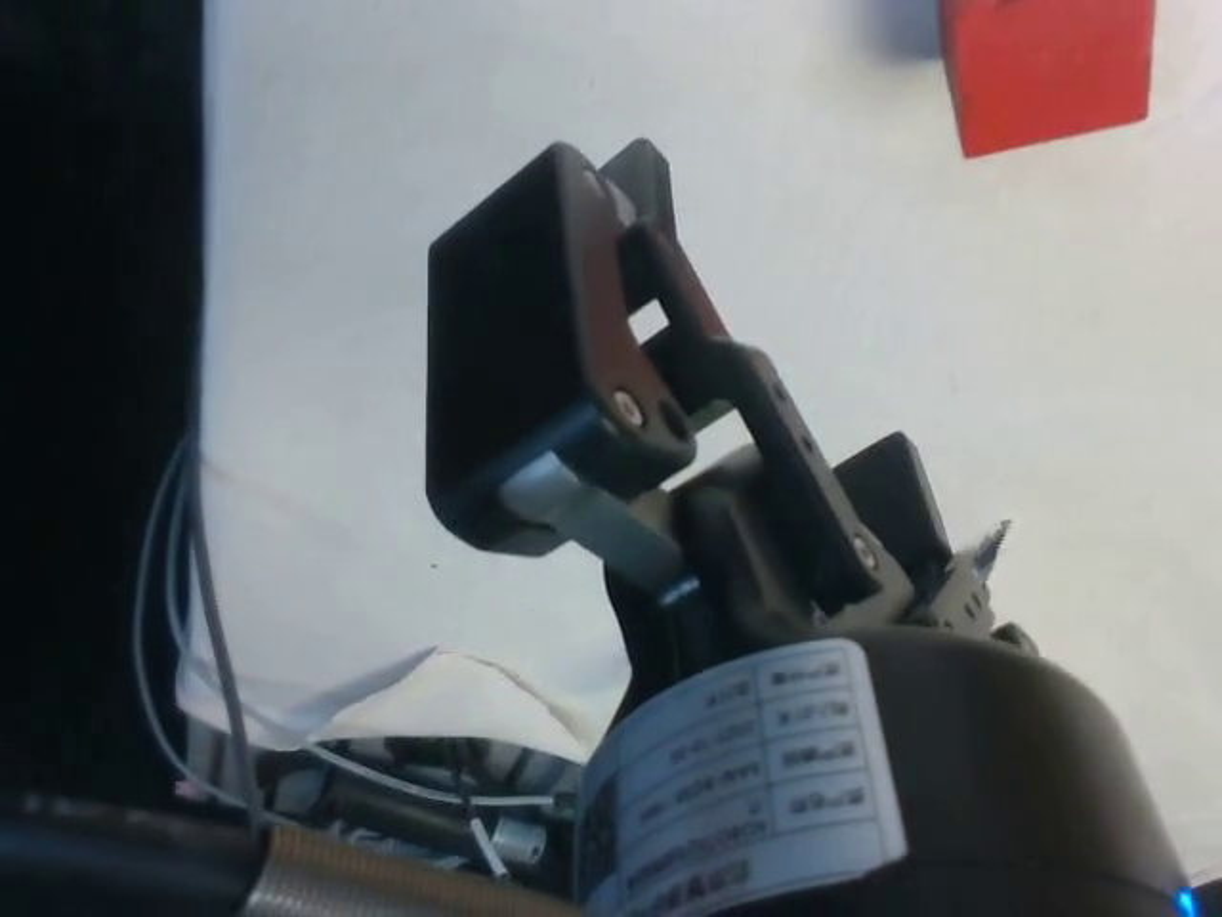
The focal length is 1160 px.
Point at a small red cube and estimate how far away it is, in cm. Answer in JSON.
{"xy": [1041, 71], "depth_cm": 31.1}
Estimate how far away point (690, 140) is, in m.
0.39
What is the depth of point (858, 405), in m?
0.49
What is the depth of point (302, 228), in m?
0.43
